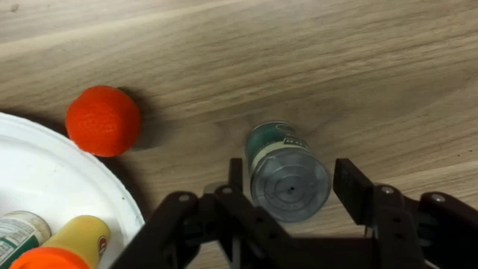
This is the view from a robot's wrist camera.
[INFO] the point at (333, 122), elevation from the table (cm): 0.0
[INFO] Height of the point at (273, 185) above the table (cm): 6.4
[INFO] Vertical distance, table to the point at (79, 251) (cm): 4.3
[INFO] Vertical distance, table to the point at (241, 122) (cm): 0.0
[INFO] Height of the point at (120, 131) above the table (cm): 4.3
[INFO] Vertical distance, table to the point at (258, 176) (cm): 6.3
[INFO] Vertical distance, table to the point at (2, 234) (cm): 2.8
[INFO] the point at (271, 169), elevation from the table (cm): 6.4
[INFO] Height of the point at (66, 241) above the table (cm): 3.8
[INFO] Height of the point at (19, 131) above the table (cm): 2.3
